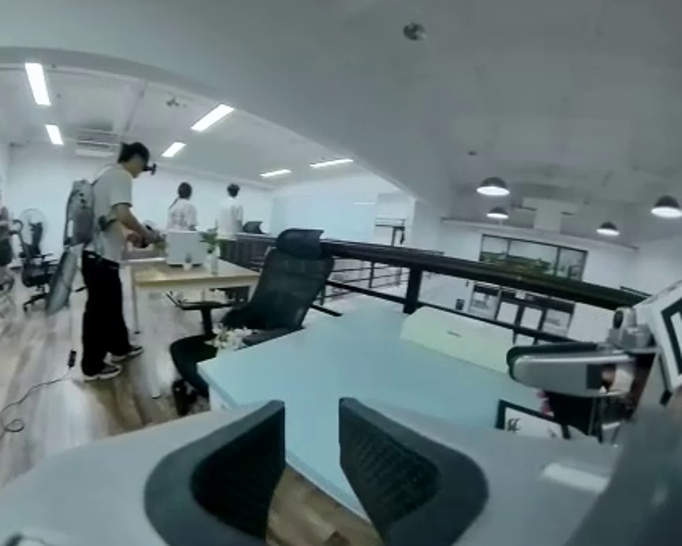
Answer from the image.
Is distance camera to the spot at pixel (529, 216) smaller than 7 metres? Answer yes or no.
Yes.
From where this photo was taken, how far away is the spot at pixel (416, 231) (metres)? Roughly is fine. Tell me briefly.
About 5.5 metres.
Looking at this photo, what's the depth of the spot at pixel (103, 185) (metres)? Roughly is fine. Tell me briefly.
Around 1.1 metres.
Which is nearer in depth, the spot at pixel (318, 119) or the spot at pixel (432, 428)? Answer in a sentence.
The spot at pixel (432, 428) is closer to the camera.
